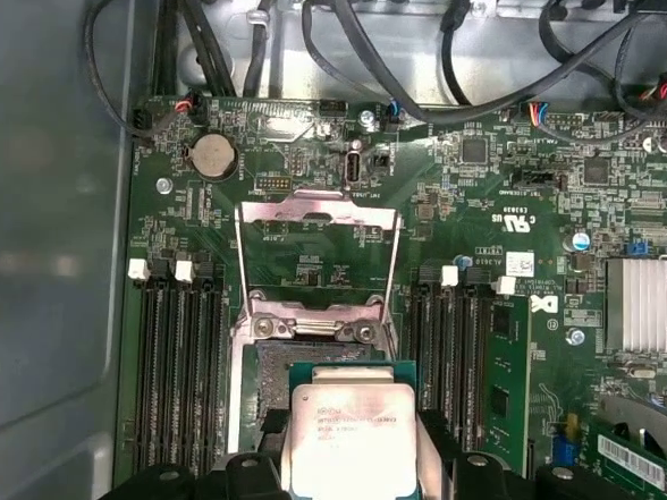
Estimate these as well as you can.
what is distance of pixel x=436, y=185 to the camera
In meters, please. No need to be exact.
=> 0.21 m
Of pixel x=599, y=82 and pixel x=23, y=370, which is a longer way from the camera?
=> pixel x=599, y=82
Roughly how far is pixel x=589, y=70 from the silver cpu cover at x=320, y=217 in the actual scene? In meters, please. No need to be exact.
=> 0.14 m
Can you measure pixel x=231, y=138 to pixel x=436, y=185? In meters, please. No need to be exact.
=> 0.10 m
